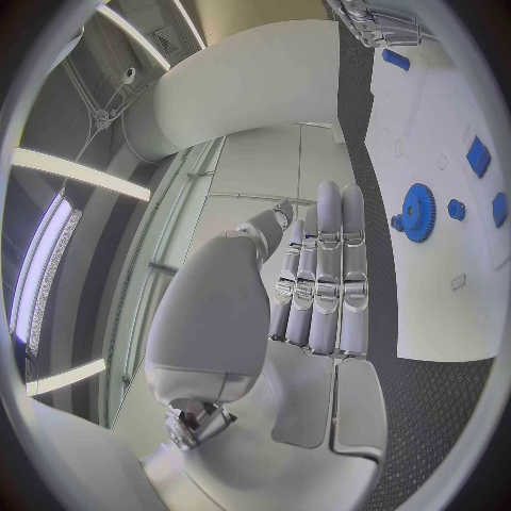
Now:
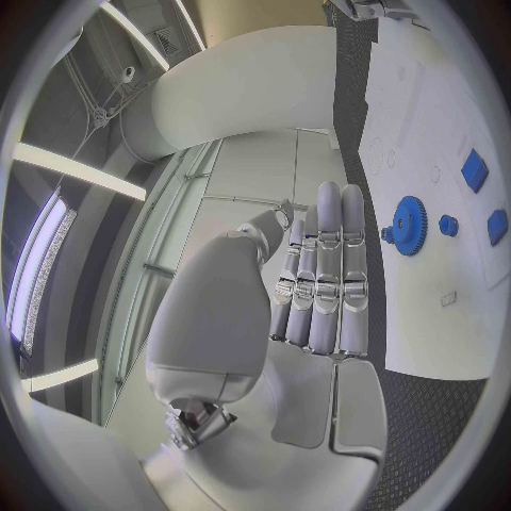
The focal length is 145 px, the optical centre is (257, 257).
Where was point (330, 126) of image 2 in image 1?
[334, 120]
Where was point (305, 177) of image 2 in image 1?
[309, 172]
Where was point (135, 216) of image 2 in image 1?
[140, 216]
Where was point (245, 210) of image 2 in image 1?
[249, 206]
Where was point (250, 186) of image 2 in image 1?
[255, 183]
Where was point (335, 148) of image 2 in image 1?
[340, 142]
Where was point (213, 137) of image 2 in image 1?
[216, 135]
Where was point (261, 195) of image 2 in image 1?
[266, 191]
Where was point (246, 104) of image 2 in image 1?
[248, 101]
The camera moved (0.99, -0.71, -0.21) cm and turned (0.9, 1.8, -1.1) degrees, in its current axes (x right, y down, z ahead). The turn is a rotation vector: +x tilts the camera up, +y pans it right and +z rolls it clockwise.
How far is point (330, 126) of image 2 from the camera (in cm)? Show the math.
Match in image 1: (334, 120)
Lens distortion: too large to triangulate
Estimated depth ≈ 97.5 cm
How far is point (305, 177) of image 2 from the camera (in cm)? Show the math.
Match in image 1: (309, 172)
Lens distortion: too large to triangulate
Estimated depth ≈ 117.2 cm
